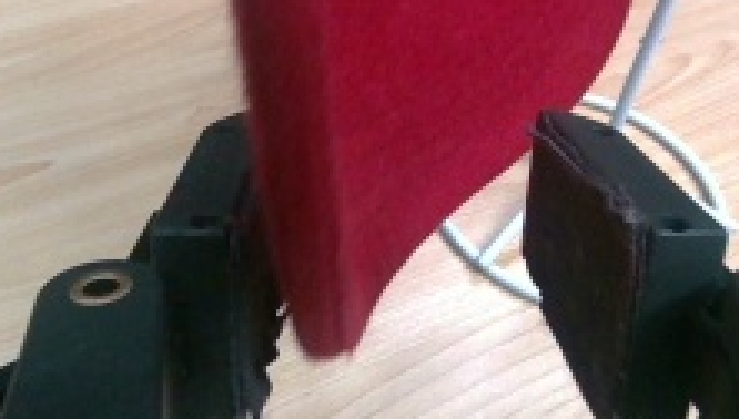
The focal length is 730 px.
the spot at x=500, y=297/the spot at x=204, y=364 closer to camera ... the spot at x=204, y=364
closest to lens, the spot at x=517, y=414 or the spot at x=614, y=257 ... the spot at x=614, y=257
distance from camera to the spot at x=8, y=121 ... 324 millimeters
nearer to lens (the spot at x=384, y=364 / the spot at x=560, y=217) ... the spot at x=560, y=217
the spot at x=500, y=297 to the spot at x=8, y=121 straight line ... 233 millimeters
